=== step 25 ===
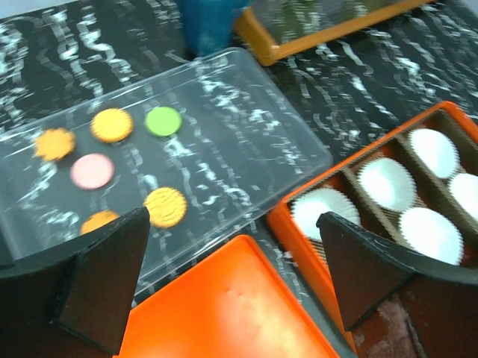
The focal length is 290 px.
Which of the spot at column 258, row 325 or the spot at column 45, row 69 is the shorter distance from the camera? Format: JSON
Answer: {"estimate": "spot at column 258, row 325"}
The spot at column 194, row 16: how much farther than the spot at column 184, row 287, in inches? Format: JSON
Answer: {"estimate_in": 2.1}
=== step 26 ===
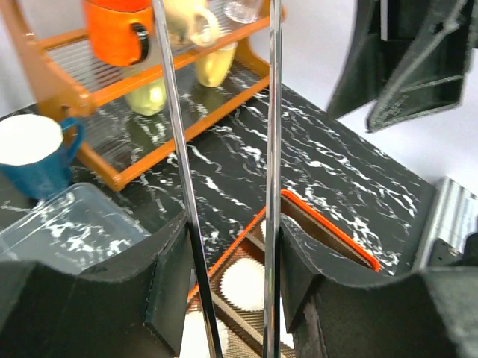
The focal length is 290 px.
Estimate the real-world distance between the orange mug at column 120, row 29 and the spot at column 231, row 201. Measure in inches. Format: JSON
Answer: {"estimate_in": 12.2}
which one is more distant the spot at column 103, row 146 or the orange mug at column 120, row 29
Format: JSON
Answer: {"estimate": "spot at column 103, row 146"}
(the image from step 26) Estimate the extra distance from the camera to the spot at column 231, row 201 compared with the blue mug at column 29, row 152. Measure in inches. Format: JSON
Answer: {"estimate_in": 6.6}
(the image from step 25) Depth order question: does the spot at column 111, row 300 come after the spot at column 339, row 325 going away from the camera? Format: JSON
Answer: {"estimate": false}
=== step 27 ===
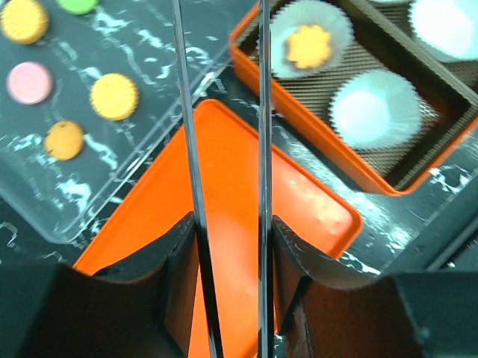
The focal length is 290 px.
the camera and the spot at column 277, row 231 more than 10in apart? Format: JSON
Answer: {"estimate": false}
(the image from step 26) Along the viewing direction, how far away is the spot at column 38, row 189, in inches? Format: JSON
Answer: {"estimate_in": 15.7}
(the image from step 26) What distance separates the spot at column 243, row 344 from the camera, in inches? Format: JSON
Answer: {"estimate_in": 15.1}
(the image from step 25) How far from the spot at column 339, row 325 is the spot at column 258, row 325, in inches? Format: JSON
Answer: {"estimate_in": 3.7}
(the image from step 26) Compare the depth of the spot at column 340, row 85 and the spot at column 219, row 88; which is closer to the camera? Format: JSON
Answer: {"estimate": "spot at column 340, row 85"}
